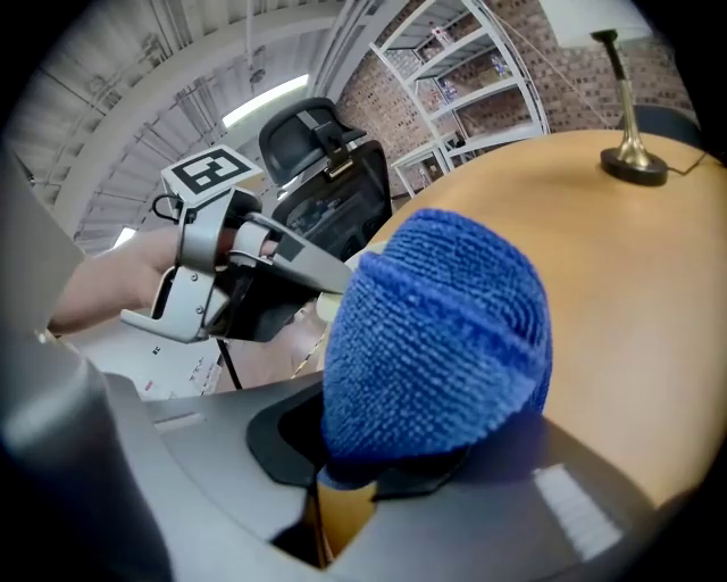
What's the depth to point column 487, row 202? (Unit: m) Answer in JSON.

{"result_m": 0.246}

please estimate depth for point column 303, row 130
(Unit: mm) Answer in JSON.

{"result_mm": 356}

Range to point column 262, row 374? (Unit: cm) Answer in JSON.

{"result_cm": 176.3}

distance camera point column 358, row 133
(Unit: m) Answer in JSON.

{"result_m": 0.430}

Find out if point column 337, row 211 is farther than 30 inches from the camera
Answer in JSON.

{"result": false}

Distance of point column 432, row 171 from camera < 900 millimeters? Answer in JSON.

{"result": false}

